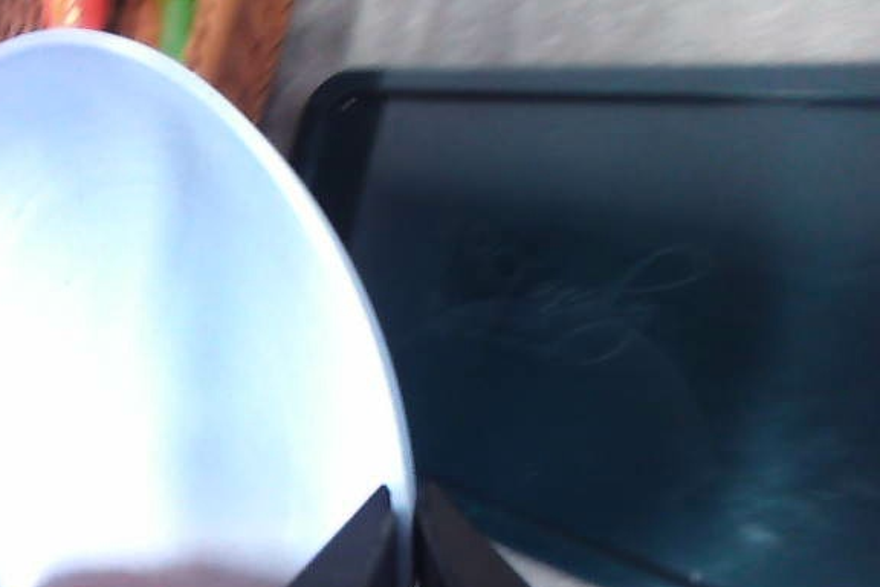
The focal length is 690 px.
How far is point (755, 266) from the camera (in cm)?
20.5
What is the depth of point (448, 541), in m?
0.096
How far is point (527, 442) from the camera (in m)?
0.234
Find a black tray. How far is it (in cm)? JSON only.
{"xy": [621, 265], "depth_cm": 22.6}
